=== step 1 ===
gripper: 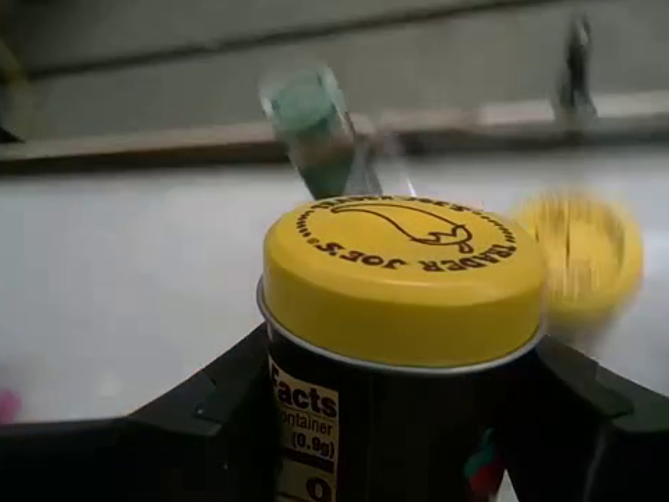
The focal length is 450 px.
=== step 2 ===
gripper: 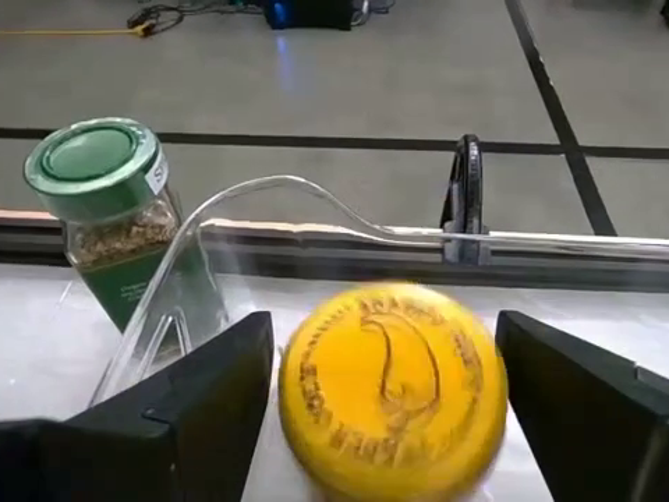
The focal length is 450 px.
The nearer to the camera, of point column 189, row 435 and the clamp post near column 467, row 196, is point column 189, row 435.
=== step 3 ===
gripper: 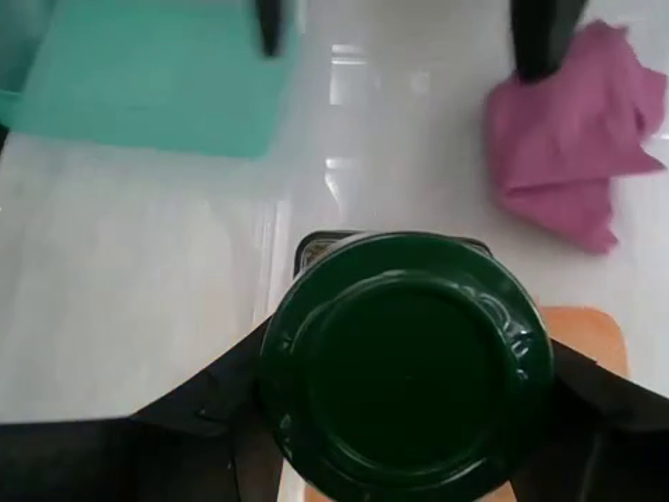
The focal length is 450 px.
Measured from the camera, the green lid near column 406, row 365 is 70 millimeters away.
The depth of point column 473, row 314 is 68 millimeters.
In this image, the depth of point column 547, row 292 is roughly 348 millimeters.
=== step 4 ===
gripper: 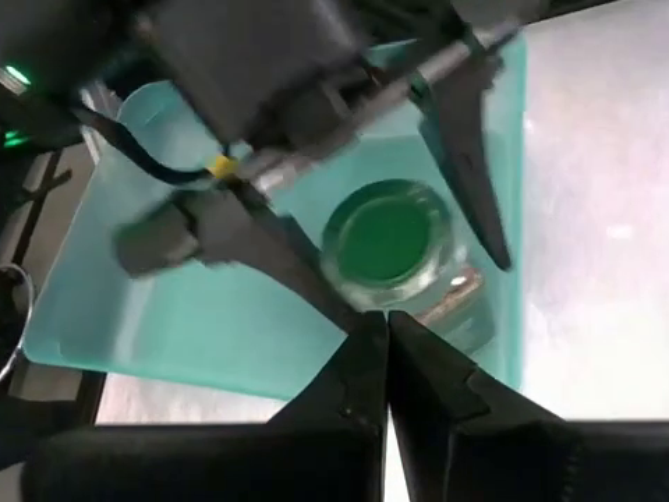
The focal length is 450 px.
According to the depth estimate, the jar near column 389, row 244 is 143 millimeters from the camera.
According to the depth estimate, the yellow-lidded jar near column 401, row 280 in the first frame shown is 64 millimeters from the camera.
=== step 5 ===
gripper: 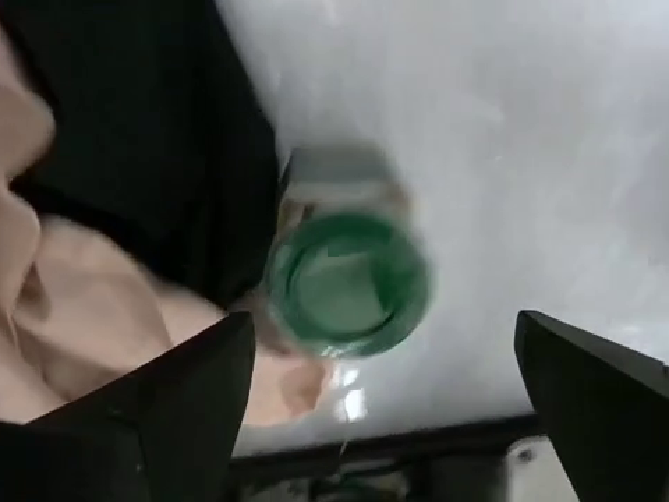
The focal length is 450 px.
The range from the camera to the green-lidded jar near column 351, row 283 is 127 millimeters.
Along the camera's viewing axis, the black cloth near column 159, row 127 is 165 millimeters out.
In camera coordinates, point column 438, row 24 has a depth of 199 millimeters.
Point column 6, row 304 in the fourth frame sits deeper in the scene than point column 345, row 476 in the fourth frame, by 1520 millimeters.
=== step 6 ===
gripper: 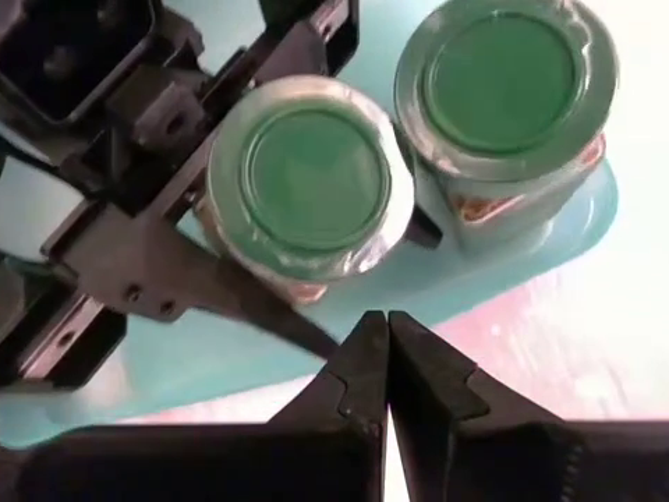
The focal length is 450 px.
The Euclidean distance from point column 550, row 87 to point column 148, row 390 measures 241 millimeters.
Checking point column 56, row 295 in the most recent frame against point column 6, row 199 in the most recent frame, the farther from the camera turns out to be point column 6, row 199 in the most recent frame.
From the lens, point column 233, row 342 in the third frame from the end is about 279 millimeters away.
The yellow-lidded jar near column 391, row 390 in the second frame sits 84 millimeters from the camera.
